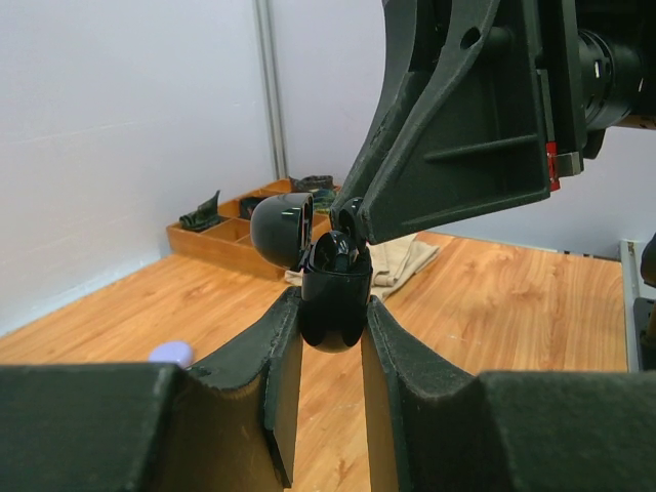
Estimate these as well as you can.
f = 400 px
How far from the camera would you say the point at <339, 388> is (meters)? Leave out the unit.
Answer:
0.41
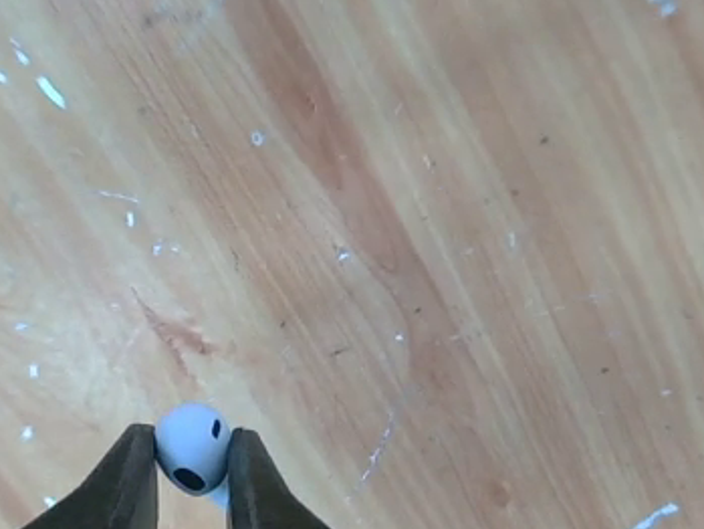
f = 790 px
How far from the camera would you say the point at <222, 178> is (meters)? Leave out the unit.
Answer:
0.21
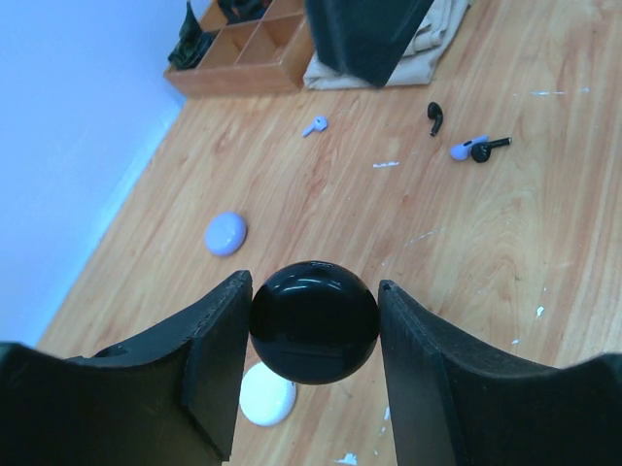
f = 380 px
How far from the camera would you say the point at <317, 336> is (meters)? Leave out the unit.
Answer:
0.13
